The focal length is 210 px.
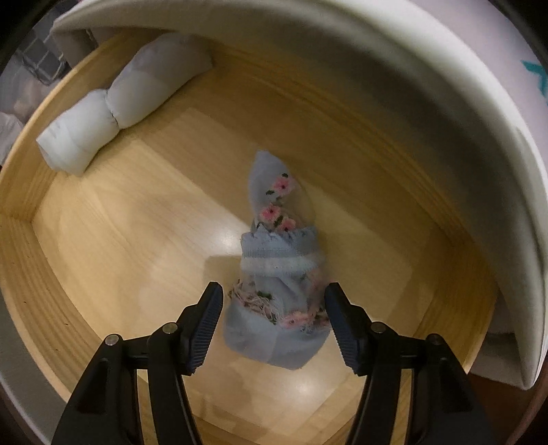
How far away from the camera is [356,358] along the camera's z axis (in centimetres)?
6.4

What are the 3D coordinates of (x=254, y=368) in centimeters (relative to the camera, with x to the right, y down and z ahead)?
(-1.2, 10.1, 13.9)

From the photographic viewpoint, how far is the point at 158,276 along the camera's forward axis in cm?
14.4

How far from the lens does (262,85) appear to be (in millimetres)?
177

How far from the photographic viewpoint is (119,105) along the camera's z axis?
0.114 metres

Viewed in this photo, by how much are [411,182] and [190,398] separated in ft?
0.945

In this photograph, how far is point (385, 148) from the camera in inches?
6.73

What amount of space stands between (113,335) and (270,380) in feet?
0.405

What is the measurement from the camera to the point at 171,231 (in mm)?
150

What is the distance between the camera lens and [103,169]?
152 millimetres

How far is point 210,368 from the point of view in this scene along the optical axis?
0.137 m

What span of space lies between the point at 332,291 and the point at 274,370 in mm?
89

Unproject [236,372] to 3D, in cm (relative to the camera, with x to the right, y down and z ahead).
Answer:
(-2.6, 10.5, 13.8)

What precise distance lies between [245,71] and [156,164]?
0.142m

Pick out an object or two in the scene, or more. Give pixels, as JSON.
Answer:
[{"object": "small light-blue underwear", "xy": [274, 259]}]
